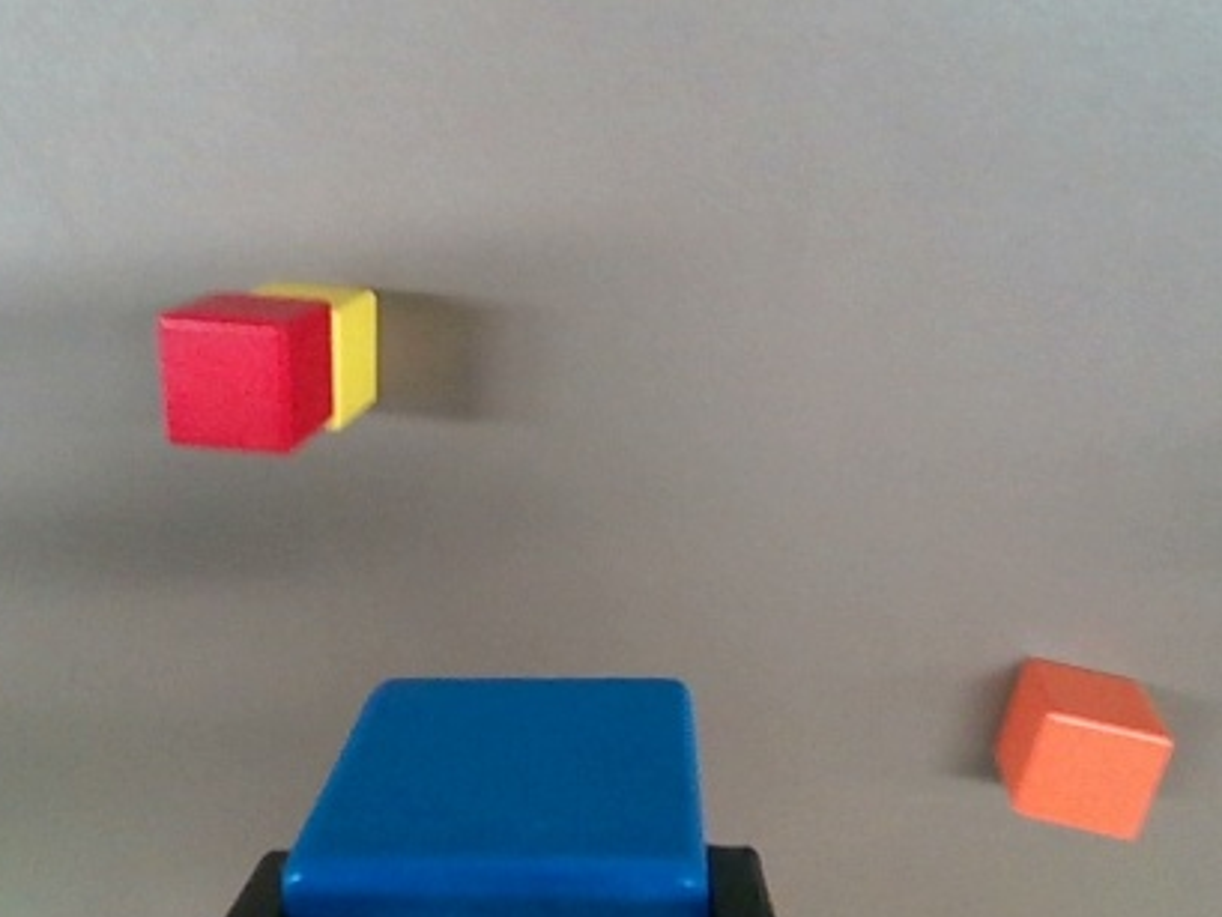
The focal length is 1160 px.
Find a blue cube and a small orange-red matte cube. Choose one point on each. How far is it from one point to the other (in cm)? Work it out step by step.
Blue cube: at (494, 879), depth ≈ 12.9 cm
Small orange-red matte cube: at (1083, 748), depth ≈ 46.1 cm
Gap across the image ≈ 21.9 cm
Depth gap = 46.1 − 12.9 = 33.2 cm
Total distance = √(gap across the image² + depth gap²) = √(21.9² + 33.2²) = 39.8 cm
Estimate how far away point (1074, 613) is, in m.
0.49
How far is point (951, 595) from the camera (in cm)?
50.0
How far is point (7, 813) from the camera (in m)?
0.62
